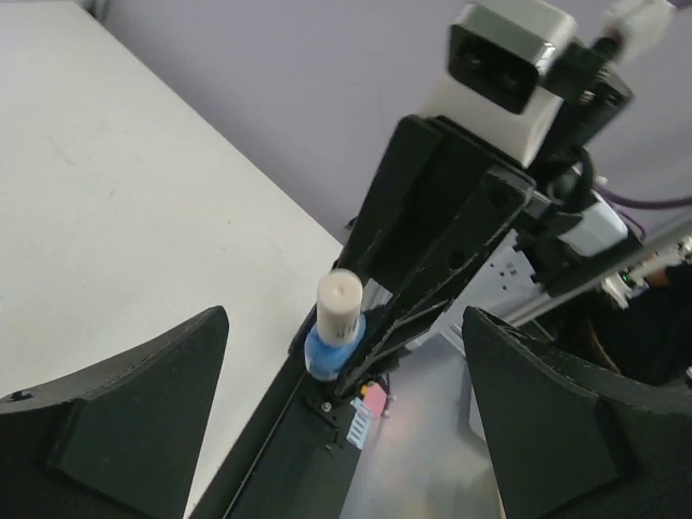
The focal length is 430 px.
- spatial distance the spot at pixel 619,267 to the spot at pixel 629,258 (inches): 0.9
- the spot at pixel 180,193 camera distance (inches): 26.5
- the spot at pixel 629,258 depth estimate (inches): 19.0
- the spot at pixel 307,77 depth from viewpoint (inches): 29.7
- farthest of the spot at pixel 159,131 and the spot at pixel 467,388: spot at pixel 467,388
- further back: the spot at pixel 619,267 or the spot at pixel 671,150: spot at pixel 671,150
- Euclidean the spot at pixel 159,131–the spot at pixel 180,193 (inches): 5.2
- 3D dist the spot at pixel 307,77 to the spot at pixel 671,150 (inches): 23.4
